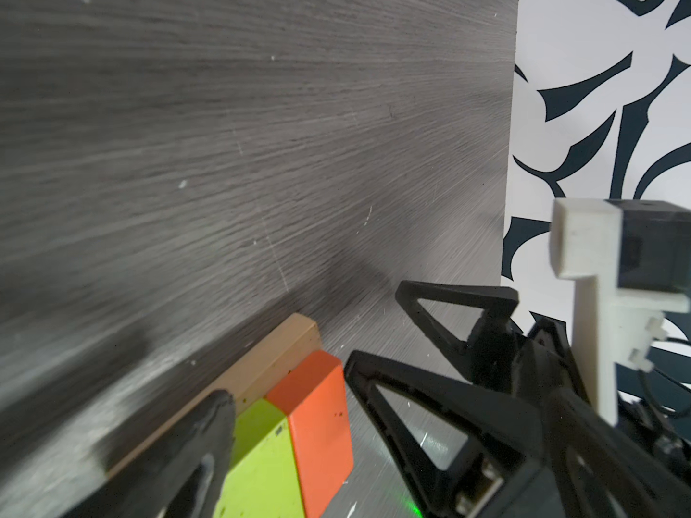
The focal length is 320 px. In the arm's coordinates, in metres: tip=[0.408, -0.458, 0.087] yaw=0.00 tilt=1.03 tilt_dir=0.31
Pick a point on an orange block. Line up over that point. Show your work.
Orange block: at (308, 395)
Spot straight below the gripper: (258, 350)
Offset right in the picture: about 0.006 m
Offset up in the picture: about -0.013 m
Picture right, in the arm's axes = (cos(yaw), sin(yaw)) = (cos(0.00), sin(0.00)) = (1.000, 0.000)
Picture up, in the arm's axes = (-sin(yaw), cos(yaw)) = (0.000, 1.000)
Move = offset right * picture right + offset up * picture up = 0.006 * (1.000, 0.000) + (-0.013) * (0.000, 1.000) = (0.006, -0.013) m
New position = tip + move = (0.408, -0.458) + (0.006, -0.013) = (0.414, -0.471) m
Distance to move = sqrt(0.006^2 + (-0.013)^2) = 0.014 m
Already lined up (within 0.02 m)? 0.014 < 0.02, so yes
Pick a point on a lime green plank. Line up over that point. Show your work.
Lime green plank: at (260, 495)
Spot straight below the gripper: (258, 350)
Offset right in the picture: about -0.017 m
Offset up in the picture: about -0.034 m
Picture right, in the arm's axes = (cos(yaw), sin(yaw)) = (cos(0.00), sin(0.00)) = (1.000, 0.000)
Picture up, in the arm's axes = (-sin(yaw), cos(yaw)) = (0.000, 1.000)
Move = offset right * picture right + offset up * picture up = -0.017 * (1.000, 0.000) + (-0.034) * (0.000, 1.000) = (-0.017, -0.034) m
New position = tip + move = (0.408, -0.458) + (-0.017, -0.034) = (0.391, -0.492) m
Distance to move = sqrt((-0.017)^2 + (-0.034)^2) = 0.038 m
Already lined up (within 0.02 m)? 0.038 >= 0.02, so no
